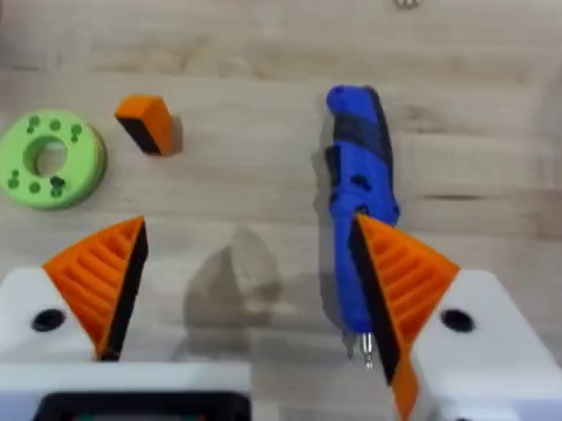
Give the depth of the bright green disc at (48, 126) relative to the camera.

The bright green disc at (48, 126) lies at roughly 37 cm from the camera.

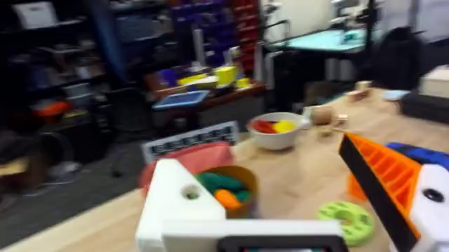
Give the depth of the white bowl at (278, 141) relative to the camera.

The white bowl at (278, 141) lies at roughly 68 cm from the camera.

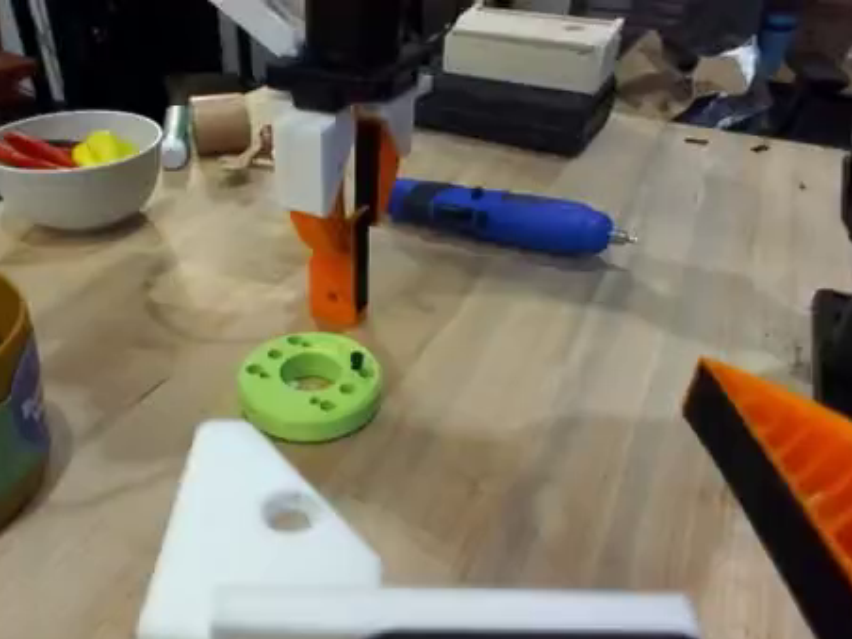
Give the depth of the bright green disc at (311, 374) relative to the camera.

The bright green disc at (311, 374) lies at roughly 44 cm from the camera.

